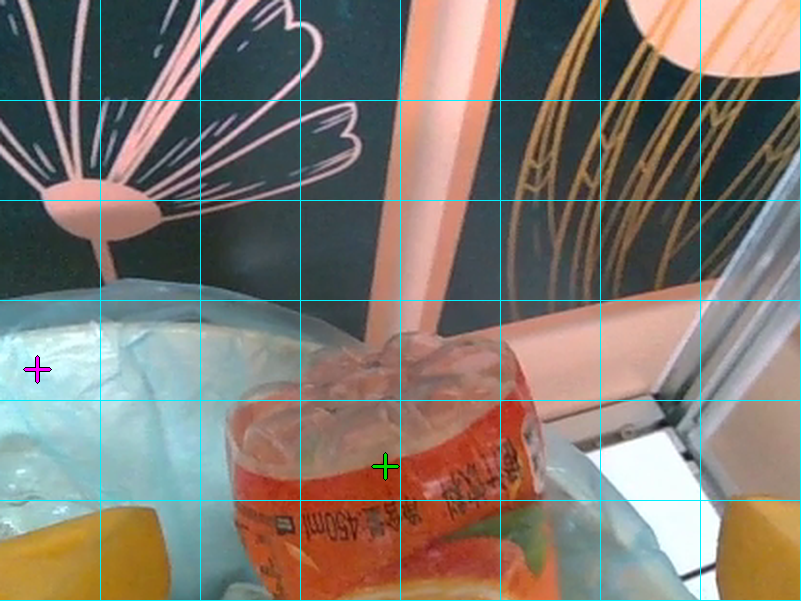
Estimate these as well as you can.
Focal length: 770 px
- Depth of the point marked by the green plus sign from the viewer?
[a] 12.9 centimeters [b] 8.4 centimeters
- [a]
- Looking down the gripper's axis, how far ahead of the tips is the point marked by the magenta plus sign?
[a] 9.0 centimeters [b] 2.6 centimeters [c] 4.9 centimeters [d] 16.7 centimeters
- [a]
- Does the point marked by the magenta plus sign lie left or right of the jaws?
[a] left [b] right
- [a]
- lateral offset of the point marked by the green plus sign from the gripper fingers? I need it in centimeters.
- 0.8 centimeters left
